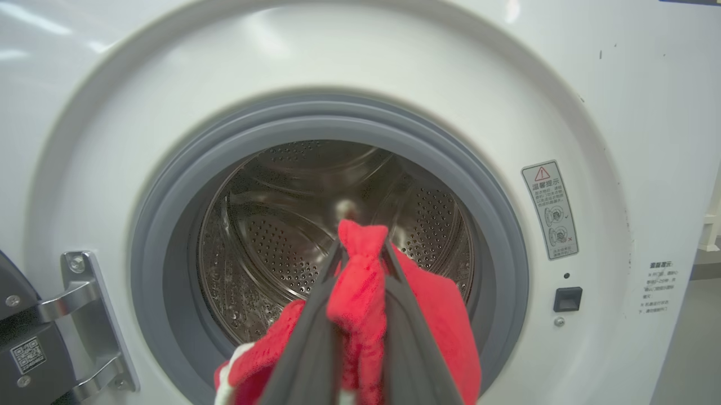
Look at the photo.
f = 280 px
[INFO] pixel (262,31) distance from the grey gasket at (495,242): 21.0 centimetres.
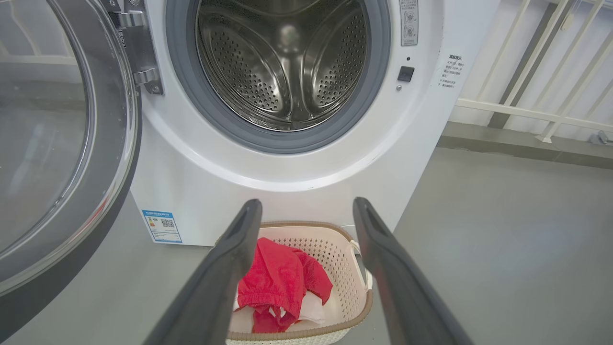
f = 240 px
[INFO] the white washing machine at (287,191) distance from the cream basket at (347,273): 21.5 centimetres.
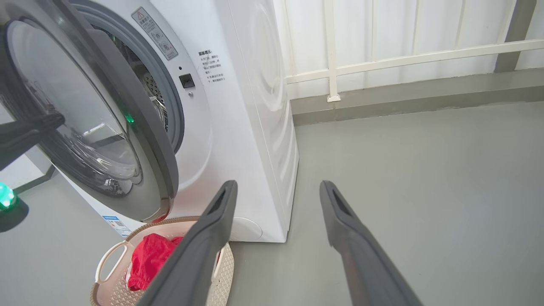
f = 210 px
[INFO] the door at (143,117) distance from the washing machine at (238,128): 15.1 centimetres.
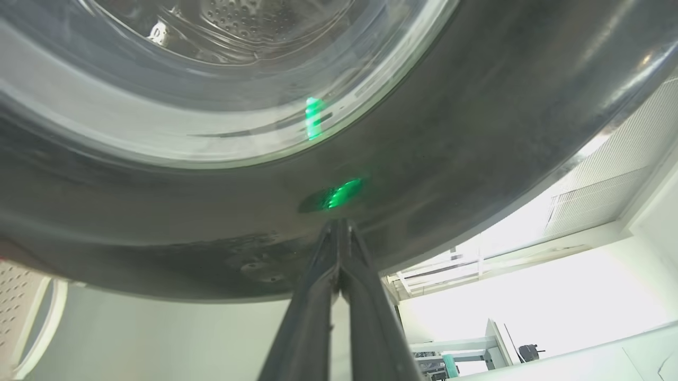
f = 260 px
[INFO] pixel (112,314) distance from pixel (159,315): 9.4 centimetres.
